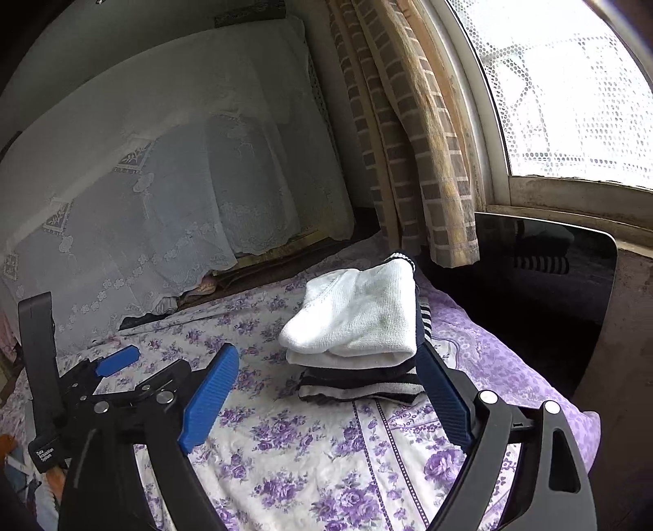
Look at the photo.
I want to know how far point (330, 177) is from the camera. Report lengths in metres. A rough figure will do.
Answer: 0.85
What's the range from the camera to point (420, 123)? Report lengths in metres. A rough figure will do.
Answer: 0.37
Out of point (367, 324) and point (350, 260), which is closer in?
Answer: point (367, 324)
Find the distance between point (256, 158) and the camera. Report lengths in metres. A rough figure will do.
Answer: 0.75
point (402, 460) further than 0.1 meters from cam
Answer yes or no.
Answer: yes
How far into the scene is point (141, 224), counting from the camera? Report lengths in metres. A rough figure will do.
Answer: 0.69
